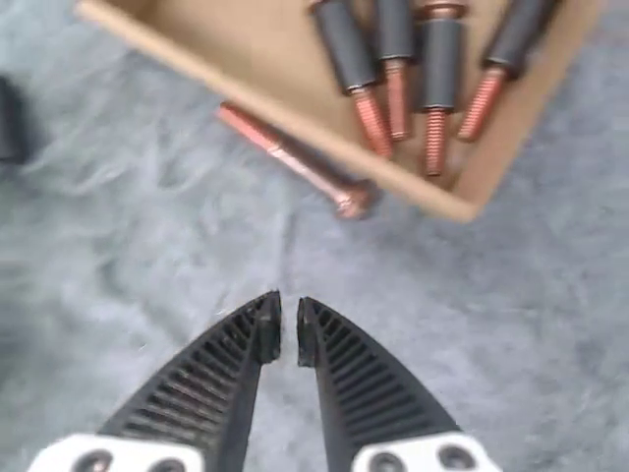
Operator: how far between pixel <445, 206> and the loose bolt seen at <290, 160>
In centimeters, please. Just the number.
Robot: 6.9
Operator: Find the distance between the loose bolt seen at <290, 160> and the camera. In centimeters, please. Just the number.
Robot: 19.3
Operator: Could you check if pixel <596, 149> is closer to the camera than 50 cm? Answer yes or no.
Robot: Yes.
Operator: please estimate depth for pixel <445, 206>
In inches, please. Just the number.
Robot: 6.4
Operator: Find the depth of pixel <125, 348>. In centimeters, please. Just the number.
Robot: 20.5
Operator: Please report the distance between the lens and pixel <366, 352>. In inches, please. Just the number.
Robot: 4.2
